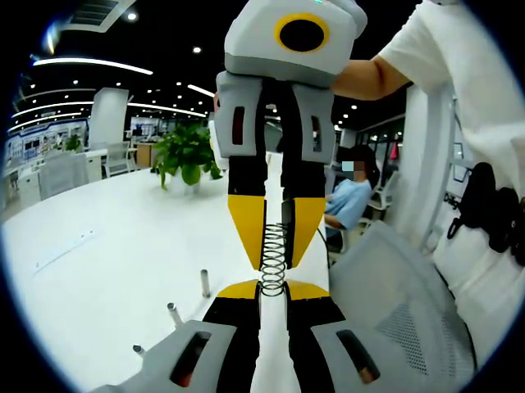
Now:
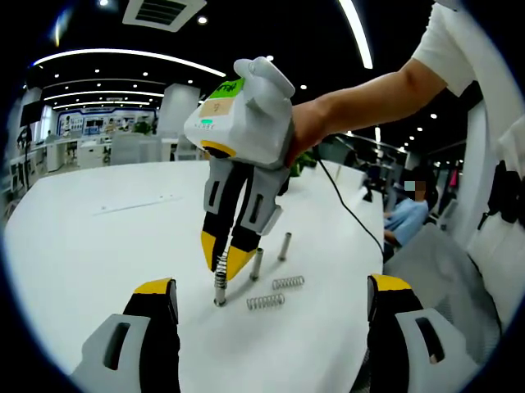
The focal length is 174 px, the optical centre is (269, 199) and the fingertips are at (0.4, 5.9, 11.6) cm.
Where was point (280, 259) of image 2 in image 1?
[206, 296]
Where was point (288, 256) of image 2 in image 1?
[211, 291]
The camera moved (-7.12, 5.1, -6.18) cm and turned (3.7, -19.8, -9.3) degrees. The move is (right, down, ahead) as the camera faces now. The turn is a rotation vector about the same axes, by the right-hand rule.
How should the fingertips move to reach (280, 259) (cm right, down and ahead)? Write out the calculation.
Same point in image 1: (206, 296)
Lens distortion: too large to triangulate
Depth by eye ≈ 32.9 cm
Right of the camera ≈ 2.2 cm
Down from the camera ≈ 11.8 cm
Offset = (right, down, depth) - fingertips = (2.2, 11.8, 32.9) - (0.4, 5.9, 11.6) = (1.8, 5.9, 21.3) cm
Would closing now pinch that exact spot? no
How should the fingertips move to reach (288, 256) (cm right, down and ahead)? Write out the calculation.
Same point in image 1: (211, 291)
Lens distortion: too large to triangulate
Depth by eye ≈ 34.2 cm
Right of the camera ≈ 3.9 cm
Down from the camera ≈ 11.8 cm
Offset = (right, down, depth) - fingertips = (3.9, 11.8, 34.2) - (0.4, 5.9, 11.6) = (3.5, 5.9, 22.6) cm
Would closing now pinch that exact spot? no
